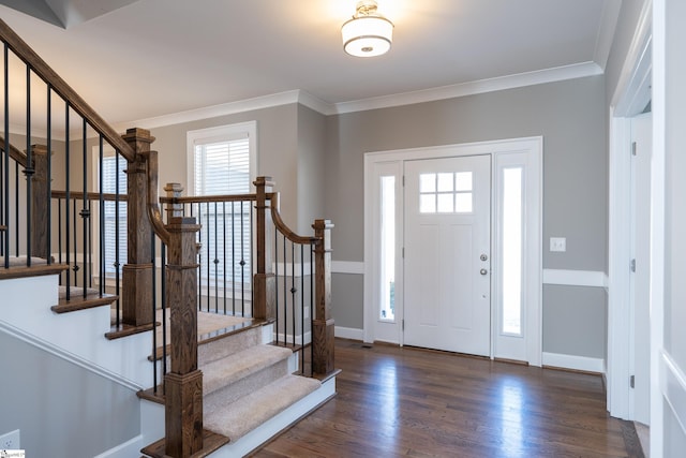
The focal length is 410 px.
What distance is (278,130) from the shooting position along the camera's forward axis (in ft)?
14.7

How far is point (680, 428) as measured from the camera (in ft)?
3.84

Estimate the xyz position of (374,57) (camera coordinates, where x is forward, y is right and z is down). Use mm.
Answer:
(3432, 262, -1422)

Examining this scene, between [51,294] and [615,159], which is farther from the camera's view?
[615,159]

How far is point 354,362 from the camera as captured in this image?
13.0ft

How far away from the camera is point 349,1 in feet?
8.50

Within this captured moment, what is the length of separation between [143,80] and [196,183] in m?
1.39

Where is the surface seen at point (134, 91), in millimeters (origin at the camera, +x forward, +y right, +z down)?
(4316, -2174, -1431)

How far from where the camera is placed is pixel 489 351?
4031 millimetres

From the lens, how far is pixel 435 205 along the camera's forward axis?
4277mm

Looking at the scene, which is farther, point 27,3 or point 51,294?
point 27,3

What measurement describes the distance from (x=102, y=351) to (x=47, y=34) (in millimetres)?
2385

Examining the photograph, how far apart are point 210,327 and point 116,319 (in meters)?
0.69

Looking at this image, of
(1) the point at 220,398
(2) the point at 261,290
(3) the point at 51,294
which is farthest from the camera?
(2) the point at 261,290

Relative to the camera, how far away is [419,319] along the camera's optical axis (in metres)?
4.36

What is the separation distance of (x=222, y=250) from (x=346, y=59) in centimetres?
258

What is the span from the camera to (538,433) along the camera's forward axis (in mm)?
2586

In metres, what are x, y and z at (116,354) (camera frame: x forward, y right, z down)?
(2.29, -1.25, 0.69)

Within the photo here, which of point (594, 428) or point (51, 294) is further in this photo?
point (594, 428)

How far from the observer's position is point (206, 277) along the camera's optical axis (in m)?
4.85

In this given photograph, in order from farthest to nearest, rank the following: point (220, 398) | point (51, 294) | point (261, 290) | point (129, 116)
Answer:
point (129, 116)
point (261, 290)
point (220, 398)
point (51, 294)

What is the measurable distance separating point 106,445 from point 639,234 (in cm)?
342

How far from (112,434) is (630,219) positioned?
136 inches
